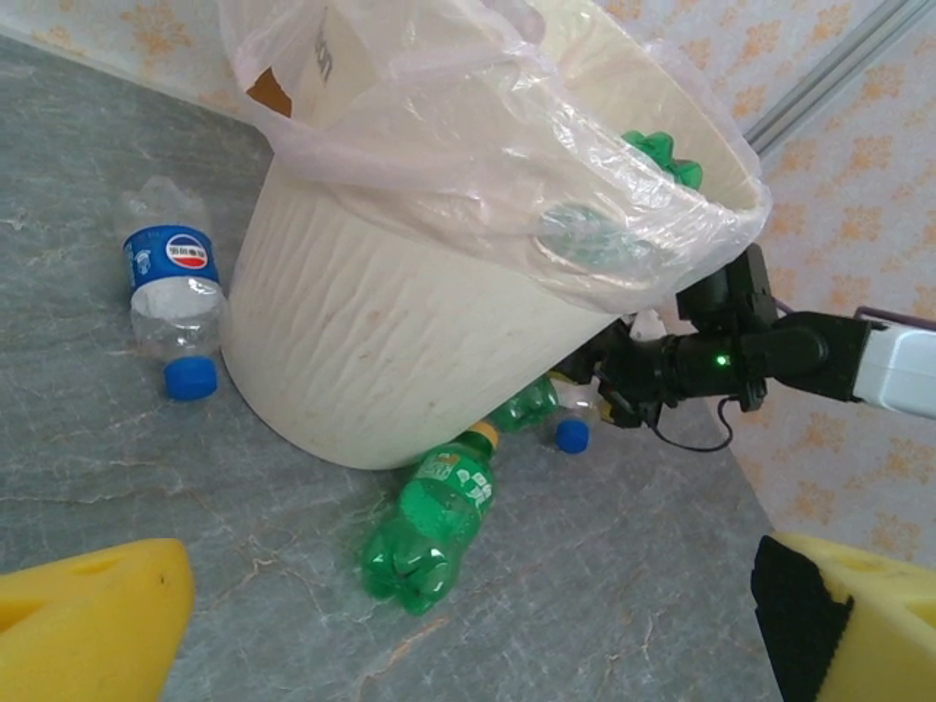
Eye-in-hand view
**Question:** The blue cap at x=190, y=376 on the left side of the tool? Answer in JSON.
**Answer:** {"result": true}

**Question:** side-to-side offset of the green bottle at x=414, y=552 from fingertips
[centimeters] Answer in JSON. Positive means left.
**Answer:** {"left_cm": 3.2}

**Question:** The green bottle at x=414, y=552: still ahead of the fingertips after they advance 10 cm in the direction they face? Answer in JSON.
**Answer:** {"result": true}

**Question:** How far does the TCP still need to travel forward to reach the level of the blue cap at x=190, y=376 (centimeters)? Answer in JSON.
**Answer:** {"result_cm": 24.6}

